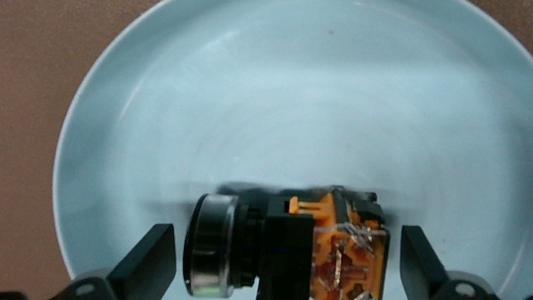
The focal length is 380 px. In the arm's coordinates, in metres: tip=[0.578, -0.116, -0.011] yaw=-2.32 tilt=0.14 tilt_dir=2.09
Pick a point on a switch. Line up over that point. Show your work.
Switch: at (289, 254)
Spot straight below the gripper: (287, 246)
Error right in the picture ~ 0.004 m
Error up in the picture ~ 0.019 m (as if seen from straight overhead; perspective puts the point's pixel below the landing spot)
Picture right, in the arm's axes = (cos(yaw), sin(yaw)) = (cos(-2.32), sin(-2.32)) = (-0.681, -0.732)
Picture up, in the arm's axes = (-sin(yaw), cos(yaw)) = (0.732, -0.681)
Move = error right * picture right + error up * picture up = 0.004 * (-0.681, -0.732) + 0.019 * (0.732, -0.681) = (0.011, -0.016) m
New position = tip + move = (0.578, -0.116) + (0.011, -0.016) = (0.589, -0.132) m
Length of the move = sqrt(0.011**2 + (-0.016)**2) = 0.019 m
Lined up before moving (within 0.02 m)? 0.019 < 0.02, so yes
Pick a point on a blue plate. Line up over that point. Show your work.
Blue plate: at (319, 56)
Spot straight below the gripper: (287, 246)
Error right in the picture ~ 0.015 m
Error up in the picture ~ 0.082 m
Picture right, in the arm's axes = (cos(yaw), sin(yaw)) = (cos(-2.32), sin(-2.32)) = (-0.681, -0.732)
Picture up, in the arm's axes = (-sin(yaw), cos(yaw)) = (0.732, -0.681)
Move = error right * picture right + error up * picture up = 0.015 * (-0.681, -0.732) + 0.082 * (0.732, -0.681) = (0.050, -0.067) m
New position = tip + move = (0.578, -0.116) + (0.050, -0.067) = (0.628, -0.183) m
Length of the move = sqrt(0.050**2 + (-0.067)**2) = 0.084 m
Lined up before moving (within 0.02 m)? 0.084 >= 0.02, so no
